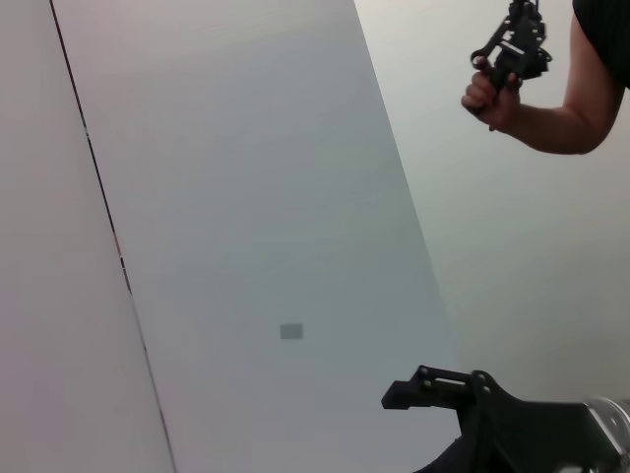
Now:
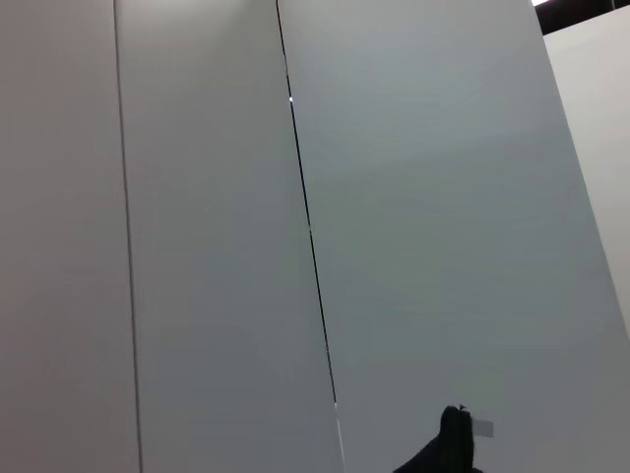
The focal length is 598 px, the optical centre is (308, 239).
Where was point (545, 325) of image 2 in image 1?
[345, 223]
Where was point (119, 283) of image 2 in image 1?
out of view
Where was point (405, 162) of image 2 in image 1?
[191, 57]
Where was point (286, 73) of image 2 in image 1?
out of view
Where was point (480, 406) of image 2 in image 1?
[289, 310]
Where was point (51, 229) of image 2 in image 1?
out of view
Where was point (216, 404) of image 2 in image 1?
out of view
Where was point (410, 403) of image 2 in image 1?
[220, 317]
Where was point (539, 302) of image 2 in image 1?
[339, 200]
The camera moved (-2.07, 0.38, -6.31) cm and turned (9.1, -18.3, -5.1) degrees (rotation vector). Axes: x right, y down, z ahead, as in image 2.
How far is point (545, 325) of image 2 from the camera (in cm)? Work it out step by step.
Same point in image 1: (345, 223)
Lens distortion: small
Corrected for the turn = (345, 223) rotated by (-9.1, 18.3, 5.1) degrees = (546, 334)
Disparity in y = 334 − 325 = 9 px, too small to triangulate
Estimated depth ≈ 79.6 cm
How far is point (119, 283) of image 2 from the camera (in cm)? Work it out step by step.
Same point in image 1: out of view, so can't triangulate
Estimated depth ≈ 55.4 cm
